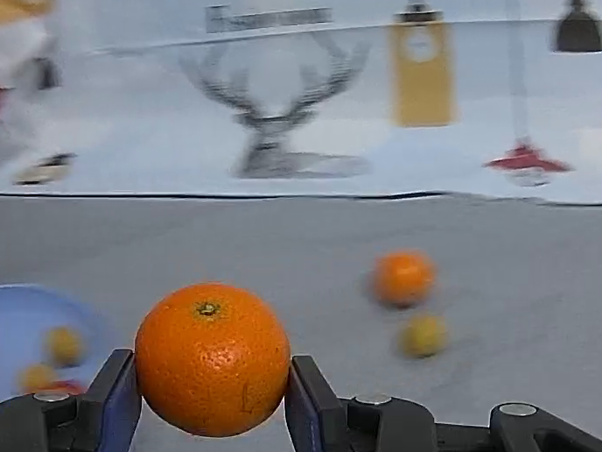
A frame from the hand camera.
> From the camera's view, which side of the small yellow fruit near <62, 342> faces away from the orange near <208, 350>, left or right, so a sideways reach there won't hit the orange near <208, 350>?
Left
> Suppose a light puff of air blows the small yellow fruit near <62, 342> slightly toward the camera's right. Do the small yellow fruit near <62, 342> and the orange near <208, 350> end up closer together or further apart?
Closer together
